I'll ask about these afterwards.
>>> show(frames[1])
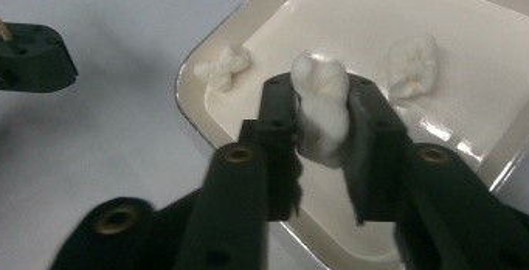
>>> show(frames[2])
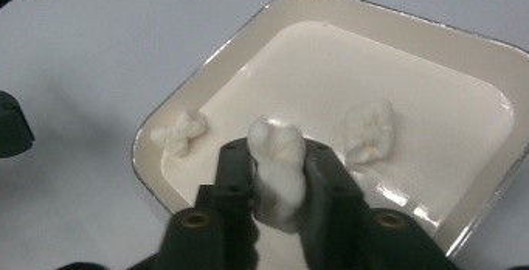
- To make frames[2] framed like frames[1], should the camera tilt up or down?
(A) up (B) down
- (B)
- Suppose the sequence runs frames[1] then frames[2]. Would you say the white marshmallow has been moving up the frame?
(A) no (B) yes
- (A)
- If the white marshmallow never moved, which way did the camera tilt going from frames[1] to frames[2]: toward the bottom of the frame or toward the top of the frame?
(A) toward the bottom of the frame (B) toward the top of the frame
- (B)
